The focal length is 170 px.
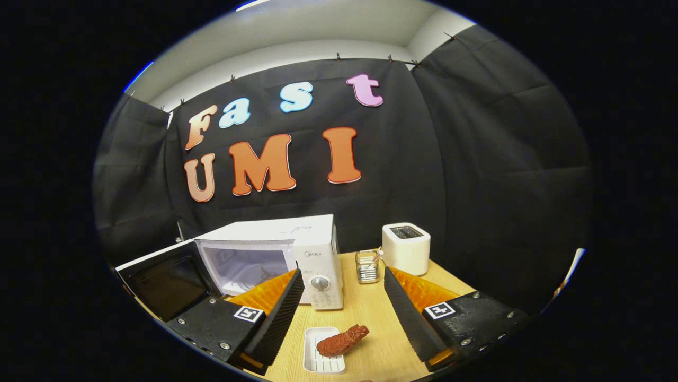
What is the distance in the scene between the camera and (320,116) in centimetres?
73.2

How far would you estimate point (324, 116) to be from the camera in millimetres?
734

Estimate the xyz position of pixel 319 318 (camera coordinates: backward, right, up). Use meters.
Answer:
(-0.298, -0.051, -0.330)

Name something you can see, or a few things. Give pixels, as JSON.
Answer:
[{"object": "open microwave", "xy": [275, 254]}, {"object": "red food", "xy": [342, 340]}]

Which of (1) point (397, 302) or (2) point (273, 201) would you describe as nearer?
(1) point (397, 302)

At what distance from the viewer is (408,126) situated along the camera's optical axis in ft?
2.528

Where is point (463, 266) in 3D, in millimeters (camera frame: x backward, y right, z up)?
(-644, 651, -429)

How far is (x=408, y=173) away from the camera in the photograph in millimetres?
781

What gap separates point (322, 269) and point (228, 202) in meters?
0.678

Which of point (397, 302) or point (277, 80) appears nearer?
point (397, 302)

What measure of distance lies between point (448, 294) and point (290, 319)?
0.372ft

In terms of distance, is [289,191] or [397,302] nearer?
[397,302]

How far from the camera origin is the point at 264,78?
68.3 cm

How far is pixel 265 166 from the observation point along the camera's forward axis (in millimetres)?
722

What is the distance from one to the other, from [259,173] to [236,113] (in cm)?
42.9

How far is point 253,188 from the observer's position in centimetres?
72.5

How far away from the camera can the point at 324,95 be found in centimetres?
72.7

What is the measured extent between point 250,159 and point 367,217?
64.2cm
